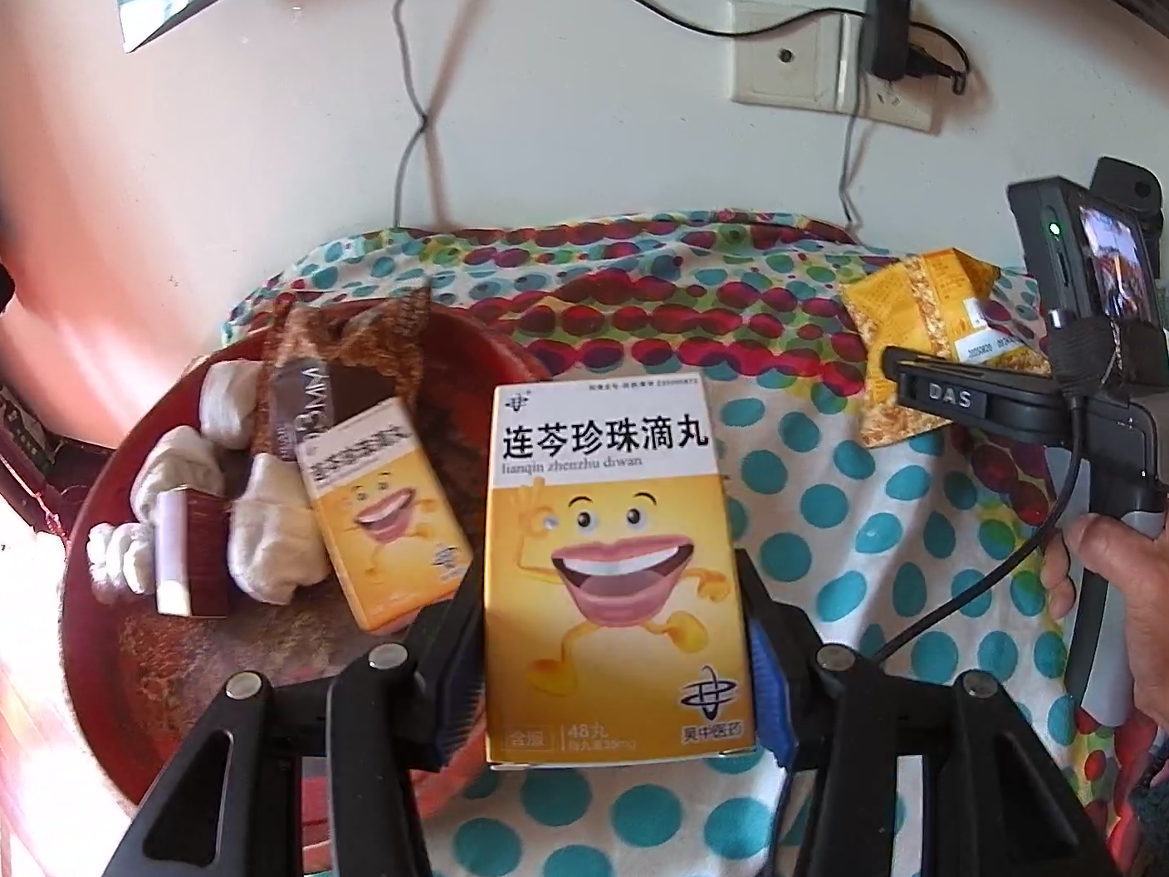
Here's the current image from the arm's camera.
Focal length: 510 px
Give me the depth of the red bowl. I need it in m. Return JSON.
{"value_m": 0.275}
Grasp planning: width of the yellow box at pixel (617, 655) in m? Return JSON.
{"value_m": 0.048}
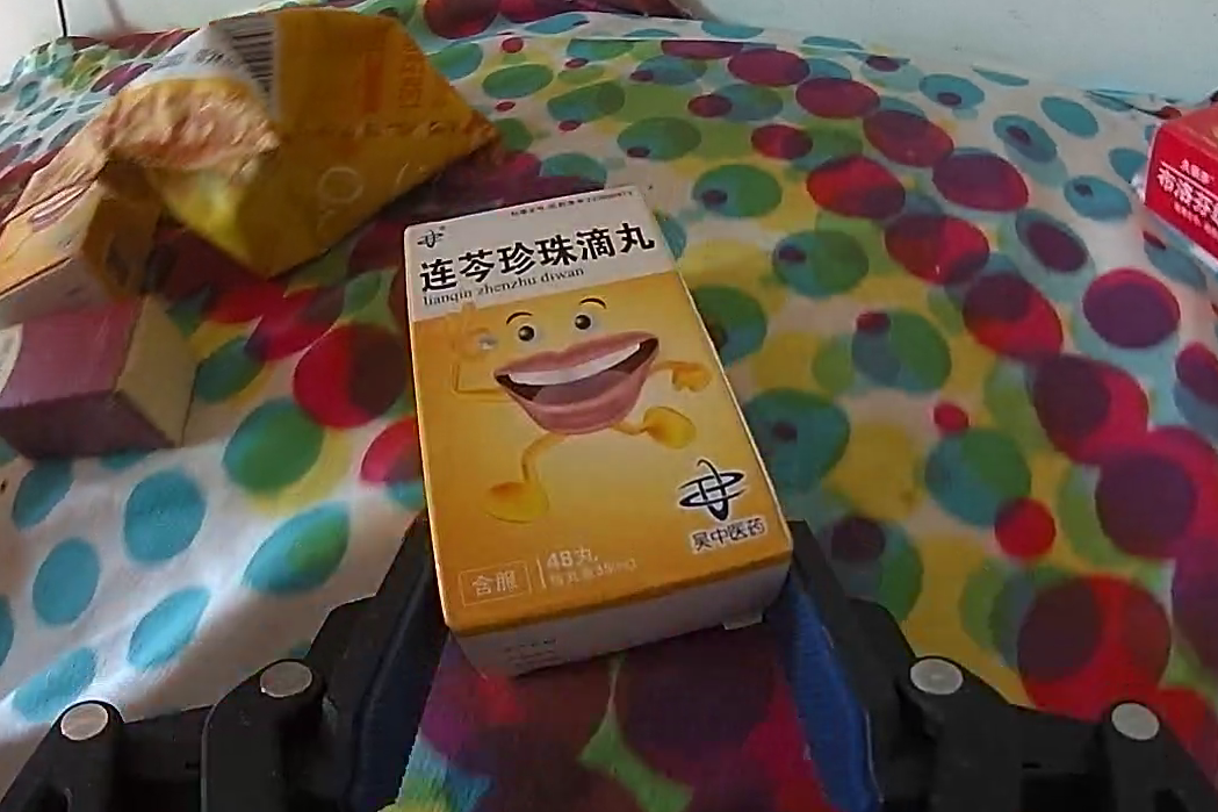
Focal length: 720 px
Give me the depth of the yellow box at pixel (598, 484). I need it in m. Return JSON.
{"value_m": 0.105}
